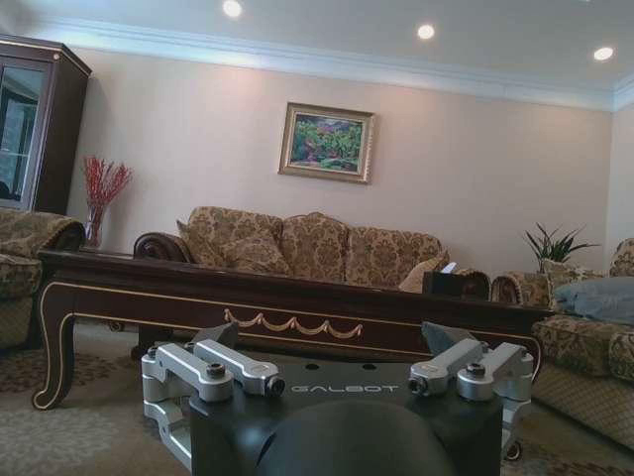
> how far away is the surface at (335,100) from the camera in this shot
11.5 feet
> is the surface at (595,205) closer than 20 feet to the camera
yes
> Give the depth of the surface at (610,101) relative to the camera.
11.7 feet
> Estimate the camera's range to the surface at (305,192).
11.3 feet
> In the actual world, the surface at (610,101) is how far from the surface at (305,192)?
9.7 feet
